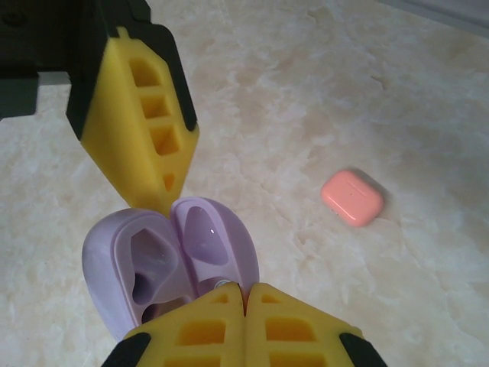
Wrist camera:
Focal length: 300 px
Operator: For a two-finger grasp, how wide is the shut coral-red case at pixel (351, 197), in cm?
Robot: 6.0 centimetres, roughly.
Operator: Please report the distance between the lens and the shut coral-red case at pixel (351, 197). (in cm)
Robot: Estimated at 30.5 centimetres.
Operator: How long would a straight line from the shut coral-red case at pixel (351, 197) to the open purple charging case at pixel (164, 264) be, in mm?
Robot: They're about 254 millimetres apart.
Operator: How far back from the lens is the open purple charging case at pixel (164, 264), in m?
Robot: About 0.089 metres.
